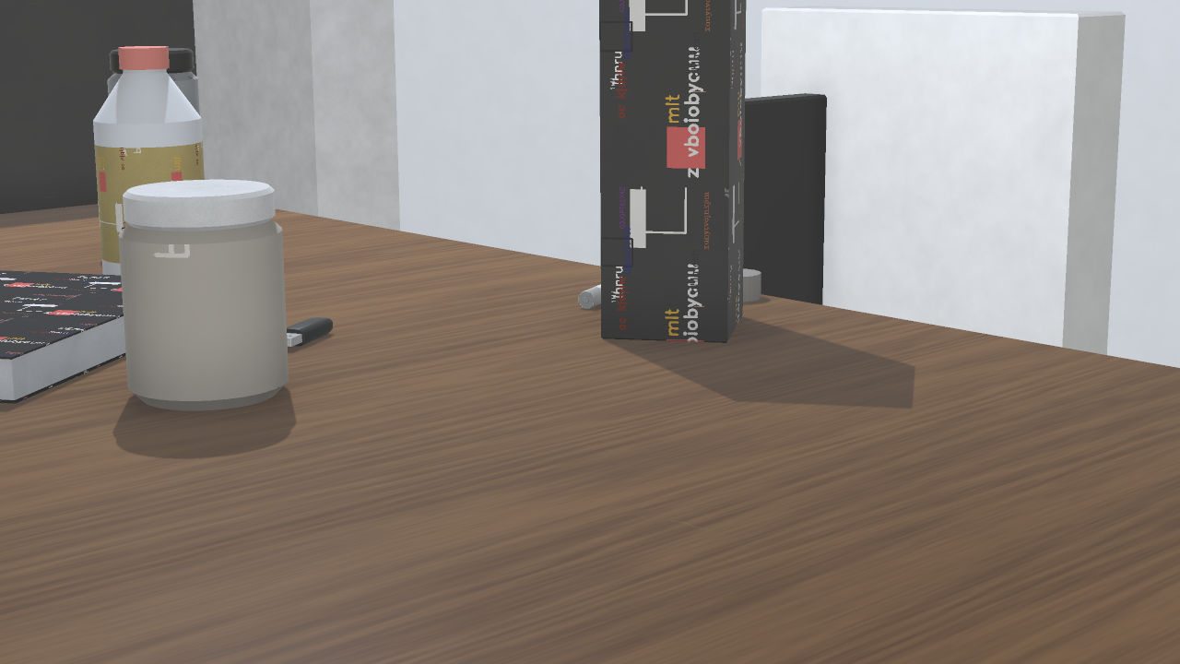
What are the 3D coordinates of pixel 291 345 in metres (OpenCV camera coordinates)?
(-0.153, 0.007, 0.906)

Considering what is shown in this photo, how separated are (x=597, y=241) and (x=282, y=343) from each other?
3.822m

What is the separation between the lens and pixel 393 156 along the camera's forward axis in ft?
10.863

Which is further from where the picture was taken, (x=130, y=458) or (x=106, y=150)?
(x=106, y=150)

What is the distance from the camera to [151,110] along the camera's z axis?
1070 millimetres

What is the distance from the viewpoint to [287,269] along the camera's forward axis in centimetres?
114.8

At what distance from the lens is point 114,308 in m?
0.910

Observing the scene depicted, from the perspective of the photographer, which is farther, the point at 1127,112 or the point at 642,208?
the point at 1127,112

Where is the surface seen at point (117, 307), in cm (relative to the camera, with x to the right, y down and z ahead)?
(-24.5, -1.3, 91.3)

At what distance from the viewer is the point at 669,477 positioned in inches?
26.86

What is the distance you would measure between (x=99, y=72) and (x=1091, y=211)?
1.344 m

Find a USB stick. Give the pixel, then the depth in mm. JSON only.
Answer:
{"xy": [308, 330], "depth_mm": 921}

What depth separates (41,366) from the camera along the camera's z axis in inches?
32.55

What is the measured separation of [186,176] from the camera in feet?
3.561

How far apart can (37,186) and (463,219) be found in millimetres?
3315

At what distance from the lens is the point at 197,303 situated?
77.2cm

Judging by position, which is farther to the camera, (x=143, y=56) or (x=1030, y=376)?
(x=143, y=56)

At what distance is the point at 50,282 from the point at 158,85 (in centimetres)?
15.9
